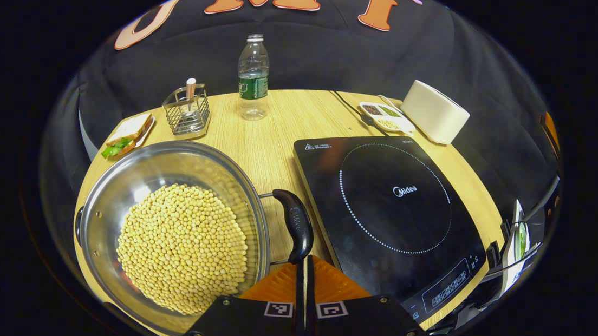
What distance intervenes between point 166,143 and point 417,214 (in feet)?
1.094

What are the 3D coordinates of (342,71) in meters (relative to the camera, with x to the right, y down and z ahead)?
(0.136, -0.349, 0.449)

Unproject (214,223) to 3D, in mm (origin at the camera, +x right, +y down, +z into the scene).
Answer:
(-101, 74, 177)

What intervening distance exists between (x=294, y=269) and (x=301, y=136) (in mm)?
269

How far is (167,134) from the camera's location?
0.314 meters

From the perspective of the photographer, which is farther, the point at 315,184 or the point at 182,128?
the point at 182,128

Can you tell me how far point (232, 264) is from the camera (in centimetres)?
14.5

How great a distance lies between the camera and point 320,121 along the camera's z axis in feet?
1.227

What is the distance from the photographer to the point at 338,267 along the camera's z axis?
12.4 cm

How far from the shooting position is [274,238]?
186 mm

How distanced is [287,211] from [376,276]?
10.5cm

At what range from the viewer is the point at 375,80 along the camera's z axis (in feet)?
1.620

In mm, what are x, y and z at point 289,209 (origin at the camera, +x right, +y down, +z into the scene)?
(-7, 36, 129)

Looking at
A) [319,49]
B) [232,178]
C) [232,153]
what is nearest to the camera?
[232,178]

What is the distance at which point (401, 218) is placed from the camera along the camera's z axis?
0.154 m

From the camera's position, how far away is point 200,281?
0.400 feet

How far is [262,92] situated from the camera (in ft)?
1.042

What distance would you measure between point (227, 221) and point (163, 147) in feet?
0.473

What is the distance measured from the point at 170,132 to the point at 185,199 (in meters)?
0.247

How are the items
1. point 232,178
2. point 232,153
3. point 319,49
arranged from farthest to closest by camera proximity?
point 319,49 > point 232,153 > point 232,178

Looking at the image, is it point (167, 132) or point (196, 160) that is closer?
point (196, 160)

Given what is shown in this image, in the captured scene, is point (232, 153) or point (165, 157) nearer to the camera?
point (165, 157)

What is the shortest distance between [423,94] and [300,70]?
0.357 m
